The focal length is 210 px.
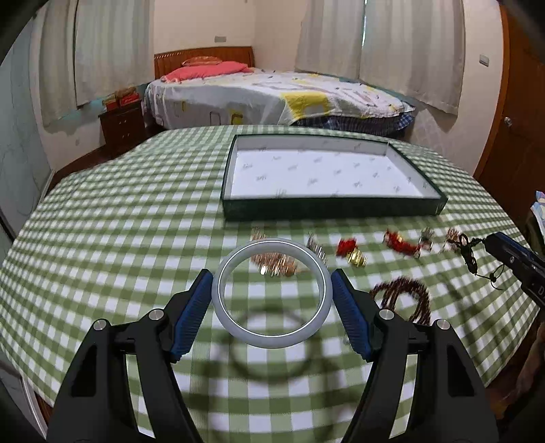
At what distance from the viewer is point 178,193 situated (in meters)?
0.286

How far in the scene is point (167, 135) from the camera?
0.536 metres

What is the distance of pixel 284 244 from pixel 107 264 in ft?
0.678

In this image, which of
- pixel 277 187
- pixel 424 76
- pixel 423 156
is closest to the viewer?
pixel 277 187

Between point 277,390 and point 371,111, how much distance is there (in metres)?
1.178

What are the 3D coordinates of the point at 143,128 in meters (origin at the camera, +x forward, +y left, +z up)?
(1.697, 1.316, 0.933)

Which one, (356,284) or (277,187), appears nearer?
(356,284)

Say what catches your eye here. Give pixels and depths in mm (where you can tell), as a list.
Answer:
- green checked tablecloth [119, 239]: 214 mm
- dark green tray [330, 208]: 238 mm
- pale bangle [271, 293]
- dark bead strand [423, 301]

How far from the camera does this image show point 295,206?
23.2 centimetres

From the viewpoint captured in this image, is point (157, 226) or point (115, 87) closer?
point (157, 226)

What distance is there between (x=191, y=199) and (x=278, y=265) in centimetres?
15.9

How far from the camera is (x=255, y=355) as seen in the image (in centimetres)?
13.5

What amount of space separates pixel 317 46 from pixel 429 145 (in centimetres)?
142.2

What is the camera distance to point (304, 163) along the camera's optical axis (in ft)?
1.174

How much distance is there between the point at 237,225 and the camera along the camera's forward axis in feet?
0.786

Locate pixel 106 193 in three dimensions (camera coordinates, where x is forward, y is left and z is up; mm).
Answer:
(287, 296, 47)

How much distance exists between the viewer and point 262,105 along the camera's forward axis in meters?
0.620

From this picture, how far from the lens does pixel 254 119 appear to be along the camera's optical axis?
2.207 feet
